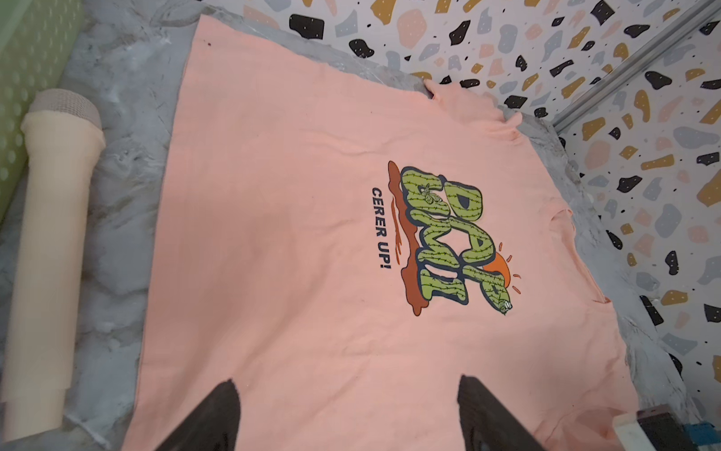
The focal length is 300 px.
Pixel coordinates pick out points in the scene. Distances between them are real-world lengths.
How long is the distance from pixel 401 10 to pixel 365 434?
54.8 cm

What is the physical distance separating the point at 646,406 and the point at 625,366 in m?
0.054

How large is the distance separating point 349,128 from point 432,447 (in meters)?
0.361

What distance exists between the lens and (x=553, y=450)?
1.145 feet

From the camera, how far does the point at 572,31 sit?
1.895 ft

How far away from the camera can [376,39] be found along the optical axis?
521 mm

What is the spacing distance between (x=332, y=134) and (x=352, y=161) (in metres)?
0.045

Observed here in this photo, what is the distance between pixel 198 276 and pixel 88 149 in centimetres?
12.6

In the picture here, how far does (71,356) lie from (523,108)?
0.864 m

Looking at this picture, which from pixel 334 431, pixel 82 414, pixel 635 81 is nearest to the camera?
pixel 82 414

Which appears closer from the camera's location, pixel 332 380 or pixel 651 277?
pixel 332 380

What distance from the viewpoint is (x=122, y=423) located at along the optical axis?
0.201 meters

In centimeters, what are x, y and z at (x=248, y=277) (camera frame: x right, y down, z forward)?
(-10.6, 4.5, 27.8)

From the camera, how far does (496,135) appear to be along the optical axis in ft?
1.979

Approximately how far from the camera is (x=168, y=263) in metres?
0.253

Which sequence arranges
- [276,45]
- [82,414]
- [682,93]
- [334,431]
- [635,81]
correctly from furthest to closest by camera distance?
[635,81]
[682,93]
[276,45]
[334,431]
[82,414]

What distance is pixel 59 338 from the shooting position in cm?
18.6

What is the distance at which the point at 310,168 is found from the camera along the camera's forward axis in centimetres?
36.4

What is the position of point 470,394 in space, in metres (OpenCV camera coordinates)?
(0.031, 0.045, 0.086)

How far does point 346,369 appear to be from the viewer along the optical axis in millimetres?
283

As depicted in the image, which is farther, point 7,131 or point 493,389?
point 493,389

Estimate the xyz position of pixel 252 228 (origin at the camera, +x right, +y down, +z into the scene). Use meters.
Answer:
(-0.110, 0.004, 0.299)

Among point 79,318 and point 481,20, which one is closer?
point 79,318
